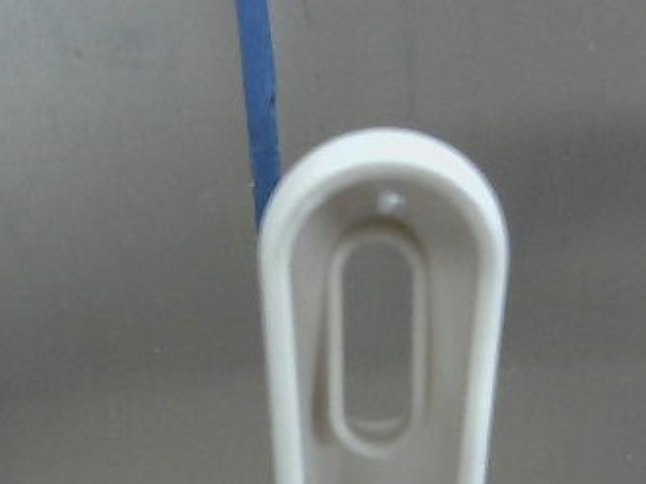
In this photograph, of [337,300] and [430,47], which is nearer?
[337,300]

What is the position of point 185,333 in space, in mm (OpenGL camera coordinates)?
(-50, -33, -327)

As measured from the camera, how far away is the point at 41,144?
1.017 feet

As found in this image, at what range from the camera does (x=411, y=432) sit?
14.3 cm

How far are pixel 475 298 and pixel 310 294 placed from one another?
0.02 m

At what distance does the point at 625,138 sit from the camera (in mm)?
305

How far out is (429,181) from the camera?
11.6 centimetres

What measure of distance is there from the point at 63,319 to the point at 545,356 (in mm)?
174

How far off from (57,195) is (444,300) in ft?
0.71

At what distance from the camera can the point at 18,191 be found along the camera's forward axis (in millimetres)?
314

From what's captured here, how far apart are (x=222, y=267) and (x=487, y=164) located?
97 mm

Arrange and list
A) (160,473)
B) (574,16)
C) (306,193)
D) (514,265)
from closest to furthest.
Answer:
(306,193), (574,16), (514,265), (160,473)

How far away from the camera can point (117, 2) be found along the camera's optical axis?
29.7 centimetres

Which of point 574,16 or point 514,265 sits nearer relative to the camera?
point 574,16

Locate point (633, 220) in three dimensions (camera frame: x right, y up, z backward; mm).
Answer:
(105, 7, -313)

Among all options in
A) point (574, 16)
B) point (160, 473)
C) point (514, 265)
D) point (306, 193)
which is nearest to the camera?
point (306, 193)

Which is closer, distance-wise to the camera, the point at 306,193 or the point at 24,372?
the point at 306,193

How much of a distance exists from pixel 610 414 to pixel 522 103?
119mm

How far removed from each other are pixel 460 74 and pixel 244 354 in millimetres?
123

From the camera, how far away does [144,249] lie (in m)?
0.32

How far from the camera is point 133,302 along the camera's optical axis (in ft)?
1.06

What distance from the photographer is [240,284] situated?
0.32 meters

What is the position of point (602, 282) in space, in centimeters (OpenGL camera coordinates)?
(9.7, -1.4, -31.8)
